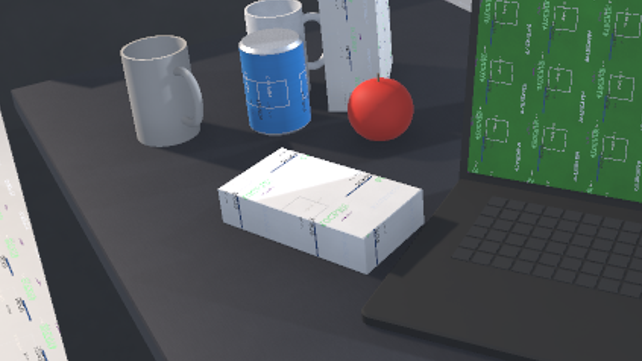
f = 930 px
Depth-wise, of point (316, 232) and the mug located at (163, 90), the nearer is point (316, 232).
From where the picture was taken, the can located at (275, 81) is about 1066 mm away.
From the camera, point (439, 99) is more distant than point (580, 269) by 347 mm.
